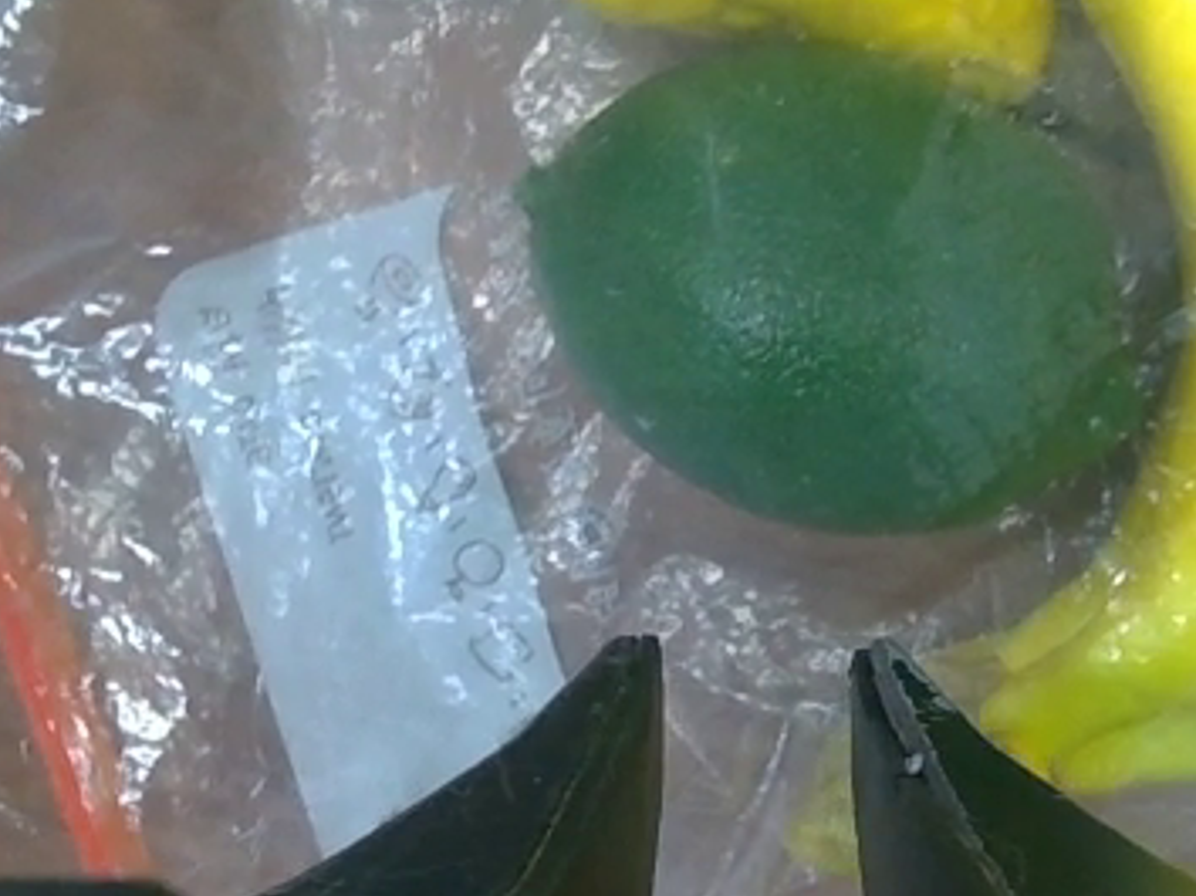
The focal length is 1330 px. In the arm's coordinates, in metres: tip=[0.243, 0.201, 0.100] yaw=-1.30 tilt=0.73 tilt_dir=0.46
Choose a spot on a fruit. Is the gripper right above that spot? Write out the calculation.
Fruit: pixel (829, 282)
Where the gripper would land: (838, 525)
Error right in the image ≈ 0.006 m
Error up in the image ≈ 0.042 m
Image right, in the arm's axes = (cos(yaw), sin(yaw)) = (cos(-1.30), sin(-1.30)) = (0.267, -0.964)
Image up, in the arm's axes = (-sin(yaw), cos(yaw)) = (0.964, 0.267)
Move = error right · image right + error up · image up = 0.006 · (0.267, -0.964) + 0.042 · (0.964, 0.267) = (0.042, 0.005) m
Target = tip + move = (0.243, 0.201) + (0.042, 0.005) = (0.285, 0.206) m
Length of the move = √(0.042² + 0.005²) = 0.042 m
Lined up (within 0.02 m)? 0.042 ≥ 0.02, so no
